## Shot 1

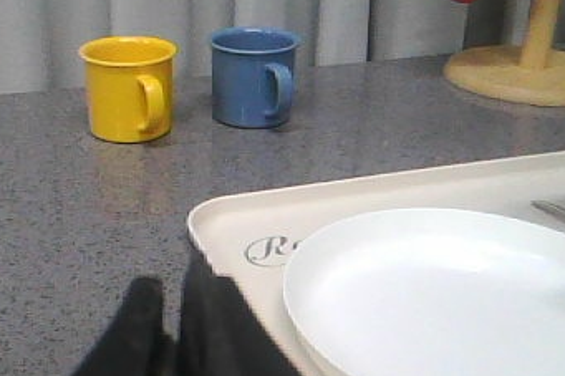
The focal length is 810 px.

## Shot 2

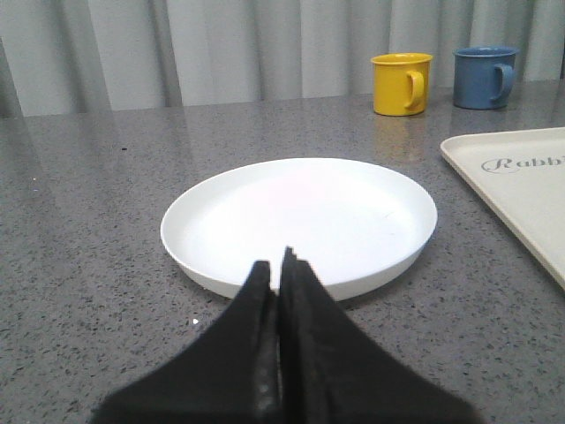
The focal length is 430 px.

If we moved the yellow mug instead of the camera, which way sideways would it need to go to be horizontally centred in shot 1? Right.
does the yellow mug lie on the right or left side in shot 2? Right.
